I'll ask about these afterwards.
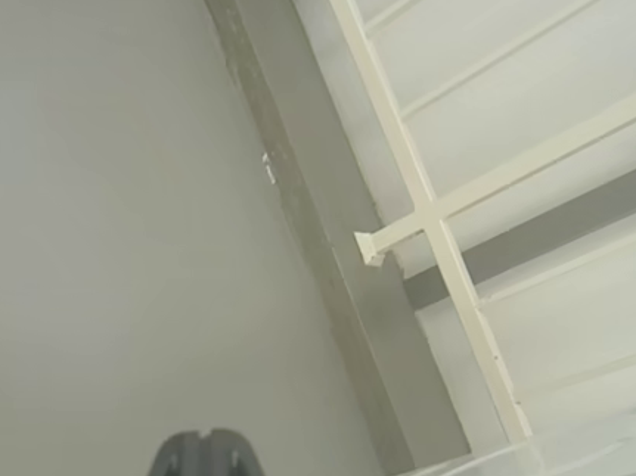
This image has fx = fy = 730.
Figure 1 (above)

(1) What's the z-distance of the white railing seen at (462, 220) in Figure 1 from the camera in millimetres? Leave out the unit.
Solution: 1208
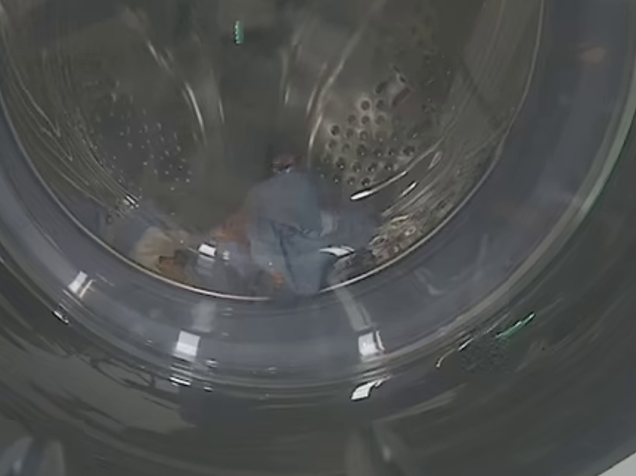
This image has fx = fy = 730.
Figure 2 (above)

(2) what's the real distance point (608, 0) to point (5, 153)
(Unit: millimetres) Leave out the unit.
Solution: 256
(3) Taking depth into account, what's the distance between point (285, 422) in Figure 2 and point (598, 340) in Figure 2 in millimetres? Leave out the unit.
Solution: 148
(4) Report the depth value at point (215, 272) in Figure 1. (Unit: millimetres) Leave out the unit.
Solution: 1086
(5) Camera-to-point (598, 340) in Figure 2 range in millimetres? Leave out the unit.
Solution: 334
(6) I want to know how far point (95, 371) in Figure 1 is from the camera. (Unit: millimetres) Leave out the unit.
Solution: 826
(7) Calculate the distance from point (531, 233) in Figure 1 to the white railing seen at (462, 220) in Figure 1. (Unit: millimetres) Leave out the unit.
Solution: 108
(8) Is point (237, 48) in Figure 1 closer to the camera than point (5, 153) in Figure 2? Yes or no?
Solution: no
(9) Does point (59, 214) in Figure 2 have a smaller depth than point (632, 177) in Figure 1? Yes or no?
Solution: yes
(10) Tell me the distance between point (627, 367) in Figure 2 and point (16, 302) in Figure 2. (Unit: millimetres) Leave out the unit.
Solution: 280
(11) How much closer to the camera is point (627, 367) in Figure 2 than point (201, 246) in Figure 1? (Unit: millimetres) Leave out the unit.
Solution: 751
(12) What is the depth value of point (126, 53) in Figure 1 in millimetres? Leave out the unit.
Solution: 1189
